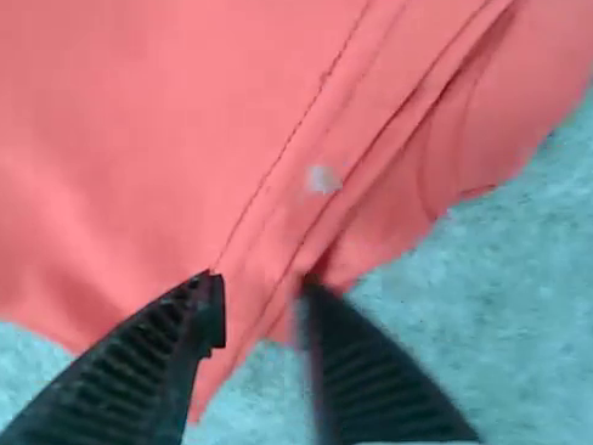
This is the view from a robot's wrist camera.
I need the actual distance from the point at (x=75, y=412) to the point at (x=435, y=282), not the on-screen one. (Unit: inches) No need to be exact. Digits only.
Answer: 5
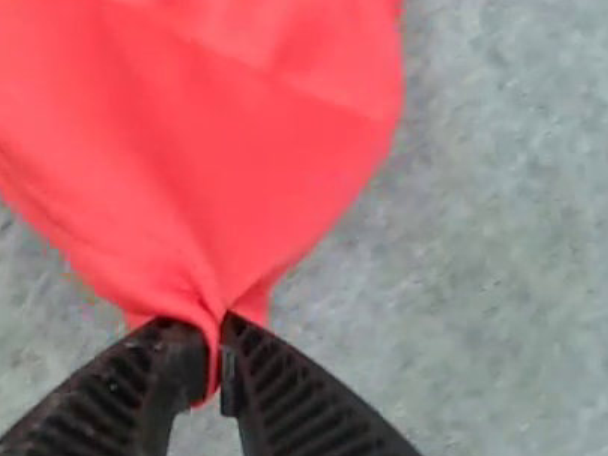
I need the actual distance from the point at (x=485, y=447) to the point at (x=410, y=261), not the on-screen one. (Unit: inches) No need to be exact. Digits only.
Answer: 4
